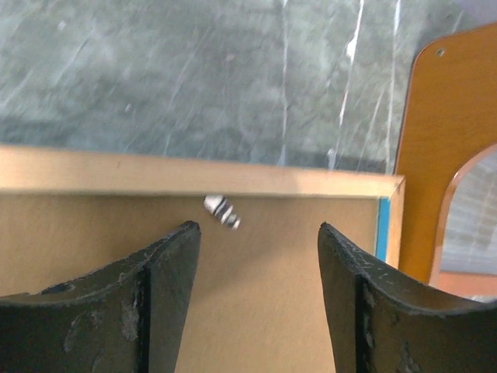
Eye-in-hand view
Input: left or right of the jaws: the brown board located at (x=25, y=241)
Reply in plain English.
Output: The brown board located at (x=25, y=241) lies to the gripper's left.
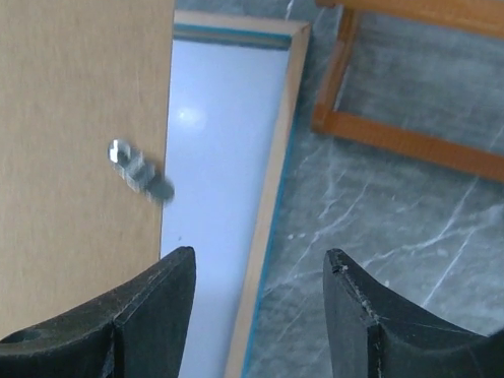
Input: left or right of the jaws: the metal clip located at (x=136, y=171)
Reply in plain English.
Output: The metal clip located at (x=136, y=171) lies to the gripper's left.
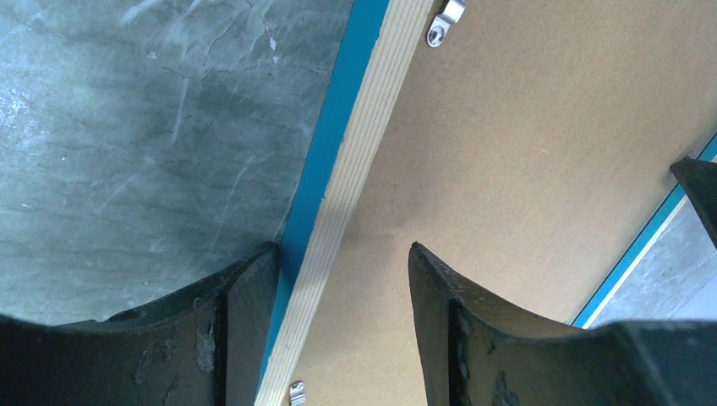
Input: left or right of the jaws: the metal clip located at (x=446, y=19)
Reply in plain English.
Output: The metal clip located at (x=446, y=19) lies to the gripper's right.
